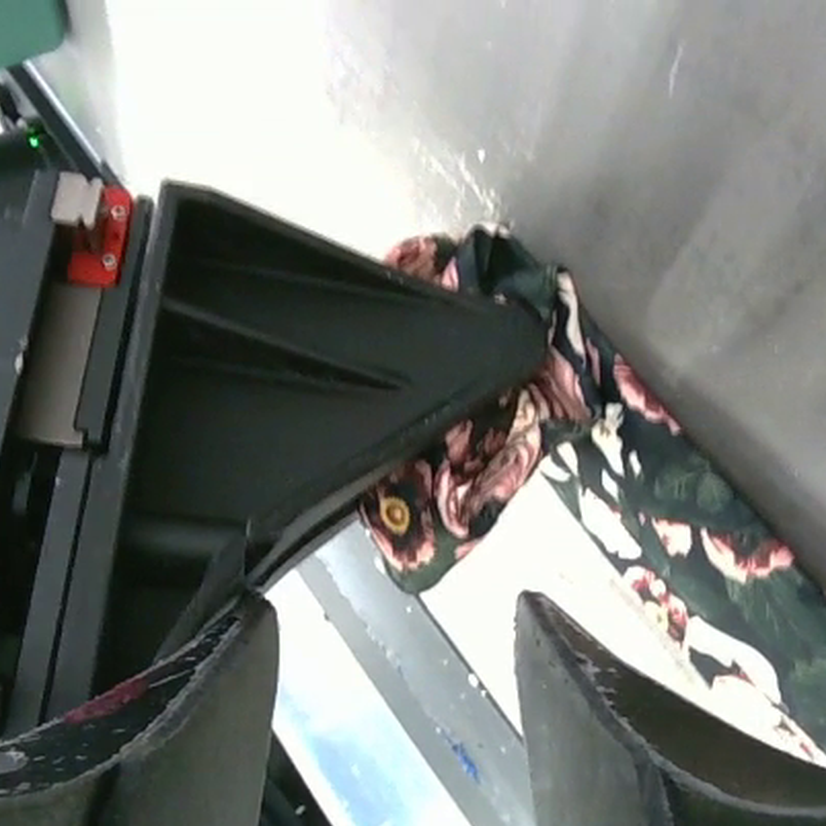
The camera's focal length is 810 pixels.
### How far sideways must you move the gripper to be aligned with the floral fabric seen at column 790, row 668?
right: 73 mm

